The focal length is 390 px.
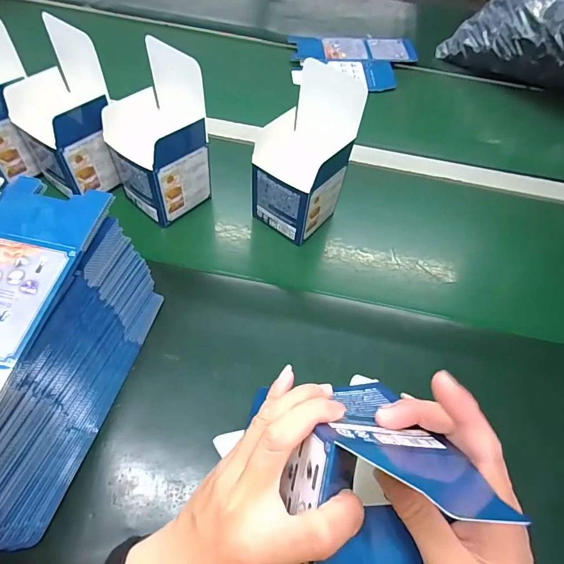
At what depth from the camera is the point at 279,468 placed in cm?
19.4

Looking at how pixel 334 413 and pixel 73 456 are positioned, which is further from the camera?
pixel 73 456

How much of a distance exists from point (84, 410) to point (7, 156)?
0.338 metres

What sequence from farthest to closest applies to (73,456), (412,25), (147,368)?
(412,25), (147,368), (73,456)

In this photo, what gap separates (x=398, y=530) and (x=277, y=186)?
35.0cm

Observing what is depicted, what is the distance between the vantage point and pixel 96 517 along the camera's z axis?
33.4 centimetres

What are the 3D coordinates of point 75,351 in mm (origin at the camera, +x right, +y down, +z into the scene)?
(-176, 59, 332)

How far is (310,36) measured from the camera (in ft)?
2.504

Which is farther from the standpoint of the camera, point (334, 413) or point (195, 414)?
point (195, 414)

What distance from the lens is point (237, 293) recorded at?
446mm

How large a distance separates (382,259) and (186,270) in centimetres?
24.6

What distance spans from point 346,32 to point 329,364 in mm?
680

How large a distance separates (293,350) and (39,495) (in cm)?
25.5

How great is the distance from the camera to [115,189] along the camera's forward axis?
51.3 centimetres

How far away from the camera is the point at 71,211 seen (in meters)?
0.305

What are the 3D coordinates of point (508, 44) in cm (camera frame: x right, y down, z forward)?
(38.7, -40.6, 66.7)

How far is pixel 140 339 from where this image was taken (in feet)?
1.331

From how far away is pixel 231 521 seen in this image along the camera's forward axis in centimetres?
19.2

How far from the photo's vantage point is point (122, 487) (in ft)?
1.132

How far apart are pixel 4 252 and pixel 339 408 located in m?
0.259

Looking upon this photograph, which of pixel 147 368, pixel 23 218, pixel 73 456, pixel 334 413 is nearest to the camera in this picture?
pixel 334 413

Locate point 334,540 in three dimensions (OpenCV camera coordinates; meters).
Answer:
(0.023, 0.114, 0.173)

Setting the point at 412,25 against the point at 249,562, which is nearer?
the point at 249,562
